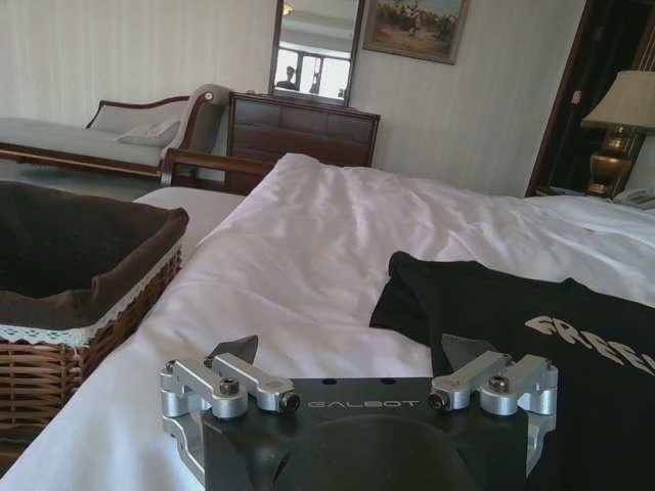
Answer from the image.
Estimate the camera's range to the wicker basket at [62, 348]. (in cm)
33.2 cm
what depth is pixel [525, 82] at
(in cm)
339.4 cm
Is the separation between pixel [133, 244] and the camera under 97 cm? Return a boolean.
true
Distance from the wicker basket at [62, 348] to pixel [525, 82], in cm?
390.1 cm
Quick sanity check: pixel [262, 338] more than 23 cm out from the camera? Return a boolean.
true
